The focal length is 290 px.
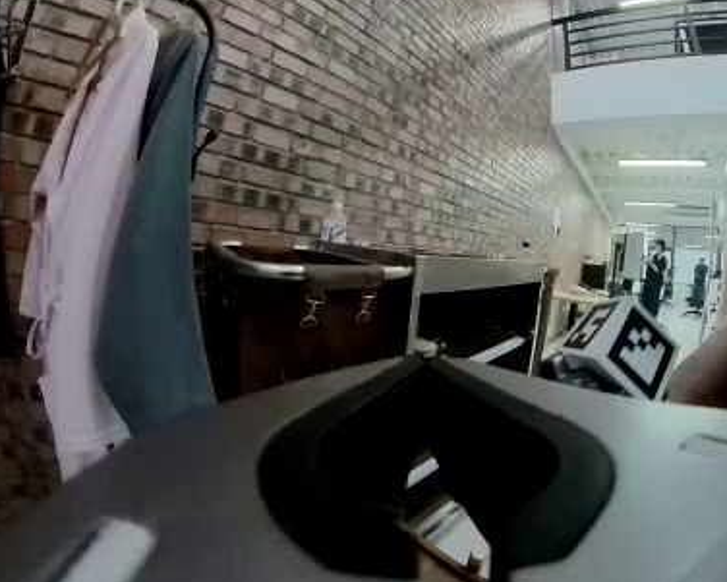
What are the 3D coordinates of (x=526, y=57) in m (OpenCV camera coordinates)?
(1.362, -1.984, 1.717)

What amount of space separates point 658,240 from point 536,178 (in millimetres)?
3991

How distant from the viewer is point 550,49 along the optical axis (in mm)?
2091

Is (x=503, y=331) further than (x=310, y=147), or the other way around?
(x=503, y=331)

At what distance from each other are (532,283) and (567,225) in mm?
3048

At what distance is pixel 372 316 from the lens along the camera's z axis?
1.860 feet

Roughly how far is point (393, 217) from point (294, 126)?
528 mm

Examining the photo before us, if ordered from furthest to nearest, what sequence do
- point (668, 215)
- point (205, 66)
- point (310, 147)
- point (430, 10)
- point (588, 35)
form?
point (668, 215), point (588, 35), point (430, 10), point (310, 147), point (205, 66)

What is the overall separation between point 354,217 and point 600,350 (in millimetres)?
944

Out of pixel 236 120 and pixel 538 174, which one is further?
pixel 538 174

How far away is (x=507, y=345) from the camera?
3.290 ft

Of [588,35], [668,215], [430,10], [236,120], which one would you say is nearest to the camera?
[236,120]

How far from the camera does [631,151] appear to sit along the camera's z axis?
2509 millimetres

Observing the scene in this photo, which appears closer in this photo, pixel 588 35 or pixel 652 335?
pixel 652 335

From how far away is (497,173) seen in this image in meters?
1.681

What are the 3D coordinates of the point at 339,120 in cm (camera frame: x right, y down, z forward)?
(-10.1, -56.8, 88.8)

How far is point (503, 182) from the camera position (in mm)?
1764

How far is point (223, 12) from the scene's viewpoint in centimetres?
56.1

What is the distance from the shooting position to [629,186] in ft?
11.448

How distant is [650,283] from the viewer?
3800 millimetres

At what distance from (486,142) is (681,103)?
216.4cm

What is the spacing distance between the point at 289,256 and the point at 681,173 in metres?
5.289

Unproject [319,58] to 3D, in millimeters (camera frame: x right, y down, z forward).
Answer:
(-178, -743, 775)
